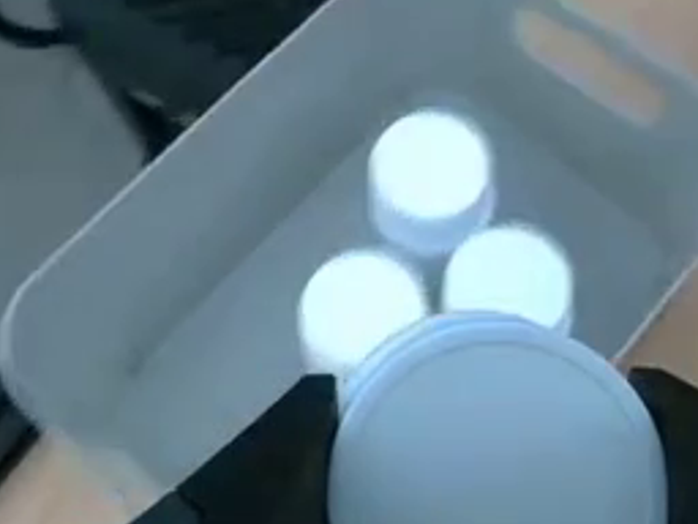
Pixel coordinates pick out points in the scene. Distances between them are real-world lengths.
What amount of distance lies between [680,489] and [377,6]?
23.0 cm

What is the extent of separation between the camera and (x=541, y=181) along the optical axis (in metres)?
0.332

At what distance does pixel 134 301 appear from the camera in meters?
0.296

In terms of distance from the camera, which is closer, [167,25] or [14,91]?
[167,25]

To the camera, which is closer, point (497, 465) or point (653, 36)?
point (497, 465)

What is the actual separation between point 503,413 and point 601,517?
1.4 cm

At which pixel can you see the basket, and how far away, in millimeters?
(230,216), 307 millimeters

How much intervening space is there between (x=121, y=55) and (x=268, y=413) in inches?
27.34

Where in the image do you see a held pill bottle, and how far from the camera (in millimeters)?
[500, 484], 88 millimeters

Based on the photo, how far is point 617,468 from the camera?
8.8 cm

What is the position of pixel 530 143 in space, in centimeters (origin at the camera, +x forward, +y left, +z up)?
(33.9, -7.1, 4.6)

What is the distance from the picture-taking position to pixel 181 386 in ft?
1.047

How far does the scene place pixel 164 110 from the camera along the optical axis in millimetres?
791

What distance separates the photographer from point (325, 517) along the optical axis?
8.9cm

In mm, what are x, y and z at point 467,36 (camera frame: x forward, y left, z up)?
(300, -41, 77)

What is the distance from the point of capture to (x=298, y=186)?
12.93 inches

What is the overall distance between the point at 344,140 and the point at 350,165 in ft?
0.040

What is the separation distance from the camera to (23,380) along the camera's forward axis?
248mm

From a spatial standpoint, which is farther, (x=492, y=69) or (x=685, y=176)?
(x=492, y=69)
